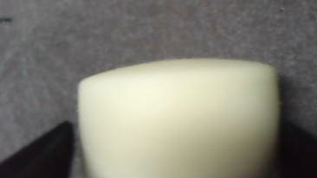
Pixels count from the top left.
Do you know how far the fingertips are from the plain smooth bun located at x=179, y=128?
around 2.5 cm
